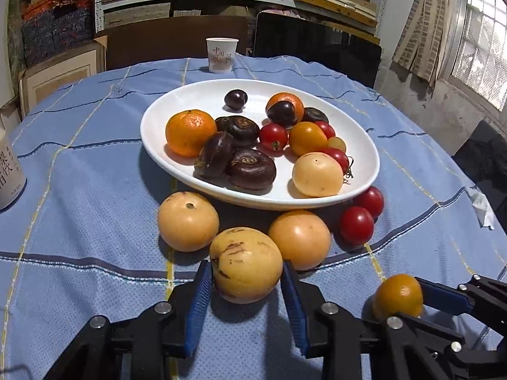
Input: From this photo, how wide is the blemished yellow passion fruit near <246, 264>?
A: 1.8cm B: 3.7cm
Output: B
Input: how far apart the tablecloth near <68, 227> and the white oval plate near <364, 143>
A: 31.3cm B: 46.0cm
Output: A
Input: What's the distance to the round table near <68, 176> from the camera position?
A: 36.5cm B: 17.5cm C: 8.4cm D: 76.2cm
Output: B
